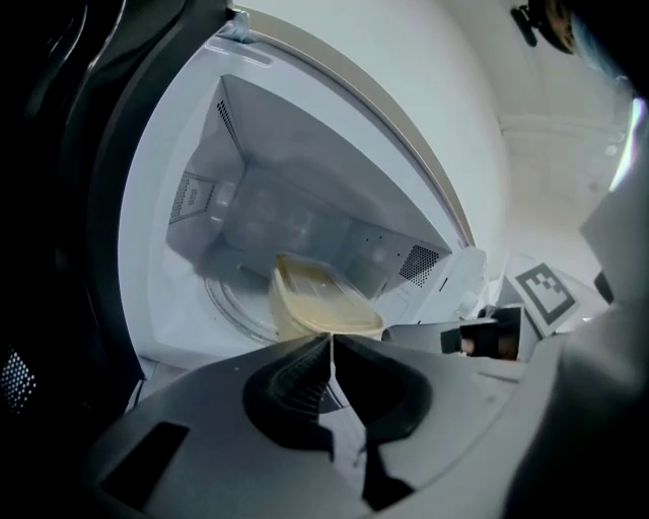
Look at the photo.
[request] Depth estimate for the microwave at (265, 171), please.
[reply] 11.1 inches.
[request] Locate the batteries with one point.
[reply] Not in this picture.
